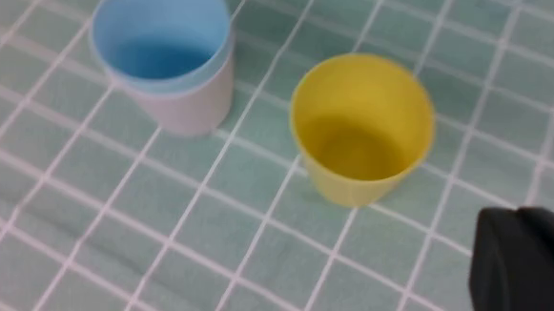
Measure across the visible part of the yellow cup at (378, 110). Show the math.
Actual size ~ 8.0 cm
Endpoints: (304, 160), (419, 84)
Size in pixels = sqrt((419 - 304)**2 + (160 - 84)**2) = 138 px
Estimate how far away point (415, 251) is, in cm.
36.2
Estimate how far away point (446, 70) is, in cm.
42.5
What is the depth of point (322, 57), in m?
0.429
